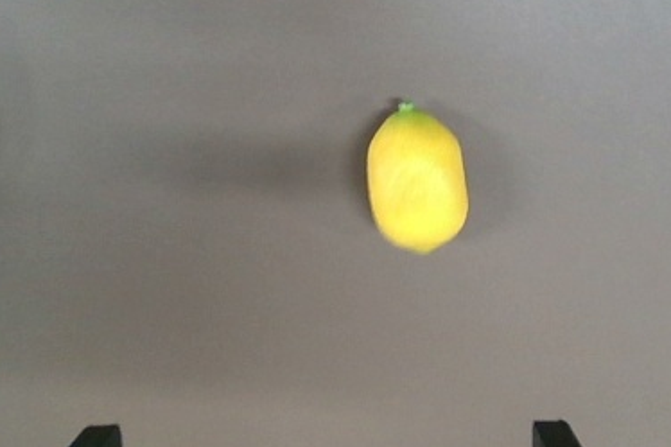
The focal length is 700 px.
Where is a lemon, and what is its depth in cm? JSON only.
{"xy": [417, 180], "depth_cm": 40.2}
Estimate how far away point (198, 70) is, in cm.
45.3
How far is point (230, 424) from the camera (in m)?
0.53
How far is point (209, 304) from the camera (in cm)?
50.3
